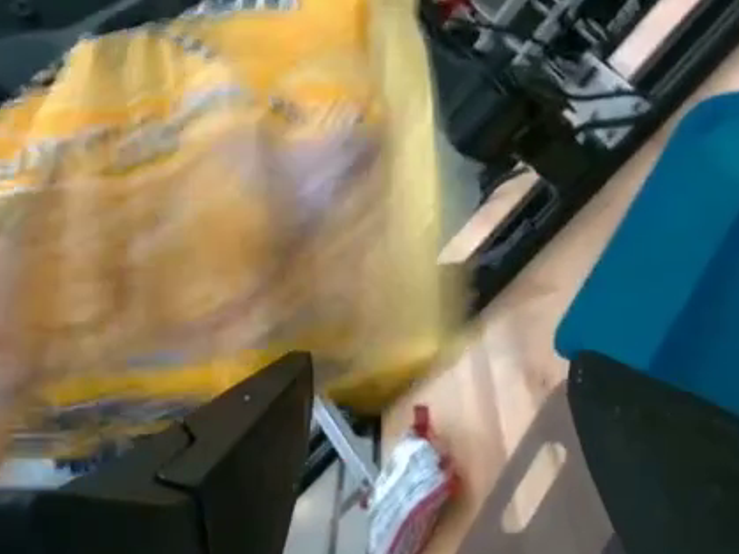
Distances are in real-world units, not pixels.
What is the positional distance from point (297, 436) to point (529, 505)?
0.265 metres

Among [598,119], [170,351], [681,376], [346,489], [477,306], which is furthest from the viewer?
[346,489]

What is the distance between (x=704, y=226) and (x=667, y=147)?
5.7 centimetres

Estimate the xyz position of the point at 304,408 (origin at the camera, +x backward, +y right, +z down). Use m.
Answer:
(-0.096, -0.011, 0.022)

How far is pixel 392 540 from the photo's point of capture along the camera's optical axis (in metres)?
0.469

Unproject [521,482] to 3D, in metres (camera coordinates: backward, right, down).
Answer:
(-0.314, 0.084, 0.114)

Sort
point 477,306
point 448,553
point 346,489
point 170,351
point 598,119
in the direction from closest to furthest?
point 170,351, point 448,553, point 598,119, point 477,306, point 346,489

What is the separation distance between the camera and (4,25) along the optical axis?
17.0 cm

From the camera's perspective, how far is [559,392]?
31.1cm

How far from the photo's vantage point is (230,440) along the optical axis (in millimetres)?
70

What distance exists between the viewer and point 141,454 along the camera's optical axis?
66 millimetres

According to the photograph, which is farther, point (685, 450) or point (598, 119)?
point (598, 119)

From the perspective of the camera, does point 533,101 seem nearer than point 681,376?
No

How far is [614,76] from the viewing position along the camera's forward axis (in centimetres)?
51.9

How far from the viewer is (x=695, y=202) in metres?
0.353

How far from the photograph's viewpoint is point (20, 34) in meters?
0.169

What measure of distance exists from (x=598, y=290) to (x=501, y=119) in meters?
0.199

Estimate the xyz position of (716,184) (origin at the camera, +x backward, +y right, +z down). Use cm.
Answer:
(-35.4, 22.0, -5.9)

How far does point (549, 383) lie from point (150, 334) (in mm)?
384

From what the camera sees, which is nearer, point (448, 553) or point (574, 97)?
point (448, 553)

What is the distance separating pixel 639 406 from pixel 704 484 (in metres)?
0.015

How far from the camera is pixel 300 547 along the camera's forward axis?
275.9 cm

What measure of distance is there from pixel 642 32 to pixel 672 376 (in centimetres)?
38.6
